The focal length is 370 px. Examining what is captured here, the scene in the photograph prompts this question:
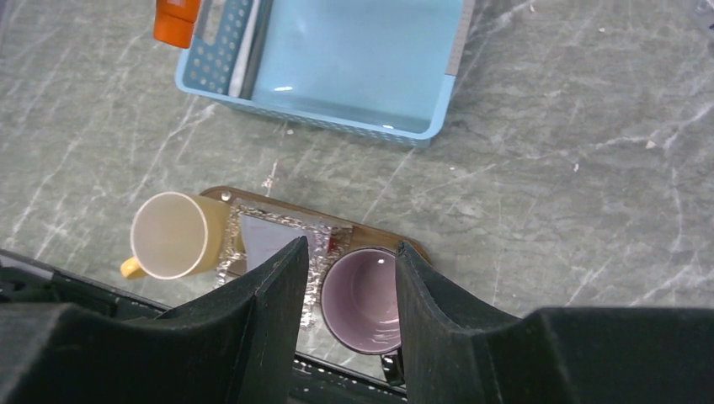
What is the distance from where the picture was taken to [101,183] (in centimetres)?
50.9

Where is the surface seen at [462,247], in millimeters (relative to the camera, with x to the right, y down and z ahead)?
(110, 53, 404)

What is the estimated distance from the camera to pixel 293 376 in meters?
0.430

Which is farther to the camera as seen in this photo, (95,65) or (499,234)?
(95,65)

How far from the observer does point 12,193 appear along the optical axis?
54.0 cm

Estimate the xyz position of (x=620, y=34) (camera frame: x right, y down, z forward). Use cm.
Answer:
(27.6, -17.9, 38.9)

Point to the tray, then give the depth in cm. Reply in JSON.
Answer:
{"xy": [362, 228], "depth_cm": 40.1}

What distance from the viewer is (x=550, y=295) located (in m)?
0.382

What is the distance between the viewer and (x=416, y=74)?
0.428 metres

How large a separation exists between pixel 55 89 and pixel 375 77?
48.5 cm

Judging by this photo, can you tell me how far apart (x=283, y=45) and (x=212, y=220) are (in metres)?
0.256

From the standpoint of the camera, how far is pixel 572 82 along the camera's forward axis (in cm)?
39.4

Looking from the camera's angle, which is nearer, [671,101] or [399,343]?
[399,343]

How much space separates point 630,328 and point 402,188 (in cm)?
39.2

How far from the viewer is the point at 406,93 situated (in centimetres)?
42.8

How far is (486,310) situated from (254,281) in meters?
0.058

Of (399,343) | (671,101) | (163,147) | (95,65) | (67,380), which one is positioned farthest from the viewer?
(95,65)

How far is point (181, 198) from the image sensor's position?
0.342 metres
